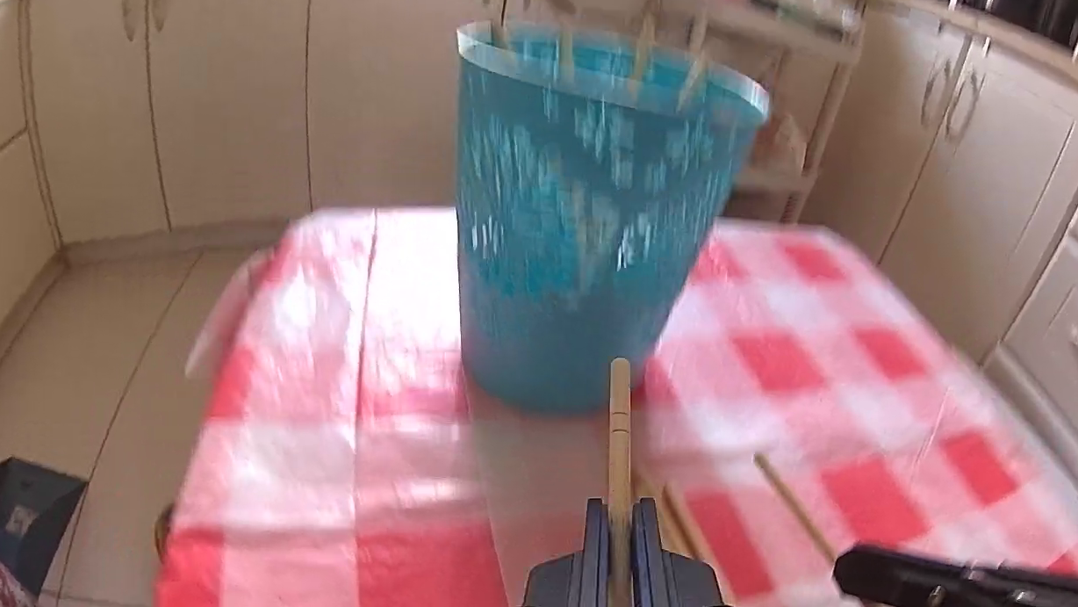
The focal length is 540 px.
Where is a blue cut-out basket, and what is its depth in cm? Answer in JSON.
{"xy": [589, 229], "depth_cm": 18.6}
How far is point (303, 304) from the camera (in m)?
0.276
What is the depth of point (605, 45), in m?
0.242
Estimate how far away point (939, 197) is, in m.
0.819
